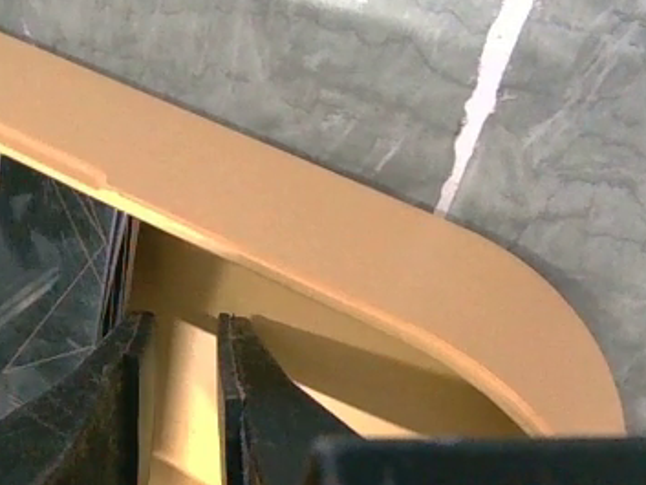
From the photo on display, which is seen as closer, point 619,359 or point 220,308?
point 619,359

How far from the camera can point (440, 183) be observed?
0.439 ft

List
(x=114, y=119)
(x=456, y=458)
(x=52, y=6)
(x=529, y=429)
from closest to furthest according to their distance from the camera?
(x=456, y=458)
(x=529, y=429)
(x=114, y=119)
(x=52, y=6)

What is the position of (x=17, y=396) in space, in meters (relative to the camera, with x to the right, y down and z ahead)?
(-0.065, 0.032, 0.161)

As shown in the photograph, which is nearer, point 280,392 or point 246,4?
point 280,392

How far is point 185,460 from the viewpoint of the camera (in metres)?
0.174

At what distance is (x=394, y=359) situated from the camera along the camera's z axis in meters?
0.146

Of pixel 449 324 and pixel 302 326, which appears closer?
pixel 449 324

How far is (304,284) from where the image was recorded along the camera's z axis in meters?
0.098

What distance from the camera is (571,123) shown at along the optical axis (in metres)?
0.123

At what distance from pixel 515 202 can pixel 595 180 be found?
12 millimetres

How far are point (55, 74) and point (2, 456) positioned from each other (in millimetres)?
77

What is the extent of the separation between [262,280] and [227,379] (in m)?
0.041

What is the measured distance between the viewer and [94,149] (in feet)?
0.366

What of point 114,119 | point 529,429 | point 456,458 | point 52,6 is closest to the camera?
point 456,458

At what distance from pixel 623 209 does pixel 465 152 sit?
0.024 m

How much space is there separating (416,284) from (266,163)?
0.112 feet

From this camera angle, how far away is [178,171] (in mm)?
114

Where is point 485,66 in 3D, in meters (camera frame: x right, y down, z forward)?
(0.024, -0.027, 0.125)

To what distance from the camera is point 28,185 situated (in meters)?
0.140

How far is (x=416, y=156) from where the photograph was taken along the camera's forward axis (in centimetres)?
13.4

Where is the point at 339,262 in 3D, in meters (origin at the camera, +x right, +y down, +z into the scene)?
(0.002, 0.003, 0.104)
